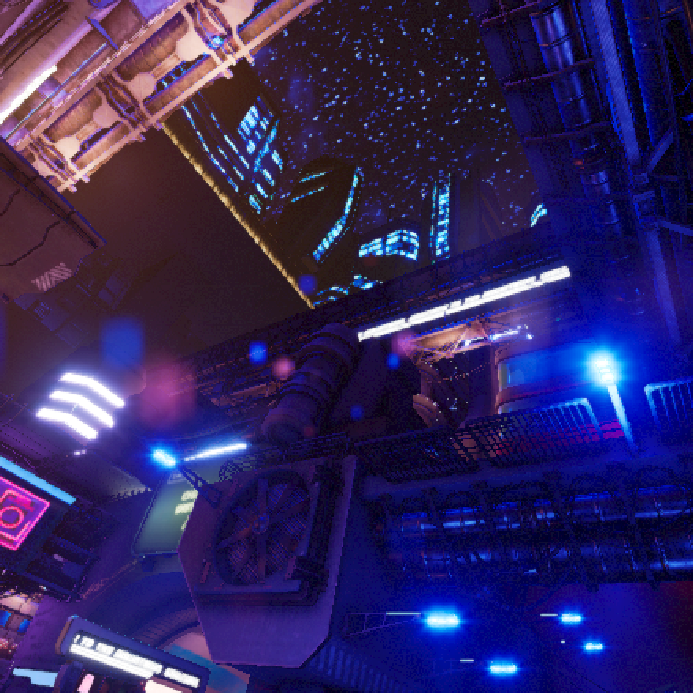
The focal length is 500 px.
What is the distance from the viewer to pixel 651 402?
11.2 meters

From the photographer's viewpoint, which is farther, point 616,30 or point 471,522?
point 471,522

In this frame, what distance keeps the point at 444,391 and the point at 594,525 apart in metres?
44.4

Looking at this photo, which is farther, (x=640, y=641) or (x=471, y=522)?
(x=640, y=641)

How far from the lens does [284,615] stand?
1398cm

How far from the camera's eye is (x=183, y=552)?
1791cm

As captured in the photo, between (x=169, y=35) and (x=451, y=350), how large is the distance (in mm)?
37641

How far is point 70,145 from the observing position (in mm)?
21600

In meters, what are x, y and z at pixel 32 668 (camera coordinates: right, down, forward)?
(-14.57, 14.96, 22.66)

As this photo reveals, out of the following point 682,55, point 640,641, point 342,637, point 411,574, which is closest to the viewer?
point 682,55

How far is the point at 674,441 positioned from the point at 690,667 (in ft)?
66.9

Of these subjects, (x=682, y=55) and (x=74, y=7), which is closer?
(x=682, y=55)

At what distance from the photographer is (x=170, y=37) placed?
60.2 feet

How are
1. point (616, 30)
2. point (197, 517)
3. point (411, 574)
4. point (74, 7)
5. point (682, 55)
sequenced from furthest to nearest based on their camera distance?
point (197, 517), point (411, 574), point (74, 7), point (616, 30), point (682, 55)

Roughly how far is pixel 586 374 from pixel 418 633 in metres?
27.9

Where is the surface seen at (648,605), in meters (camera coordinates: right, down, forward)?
(16.11, 13.92, 27.02)

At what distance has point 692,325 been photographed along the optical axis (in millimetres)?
12247

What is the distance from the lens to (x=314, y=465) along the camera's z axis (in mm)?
15816

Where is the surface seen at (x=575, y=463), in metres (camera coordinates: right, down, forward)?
(5.84, 3.03, 12.94)

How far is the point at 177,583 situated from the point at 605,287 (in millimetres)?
24483

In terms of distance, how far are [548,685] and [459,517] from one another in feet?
63.8

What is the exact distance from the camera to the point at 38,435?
961 inches

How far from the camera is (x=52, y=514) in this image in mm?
26556
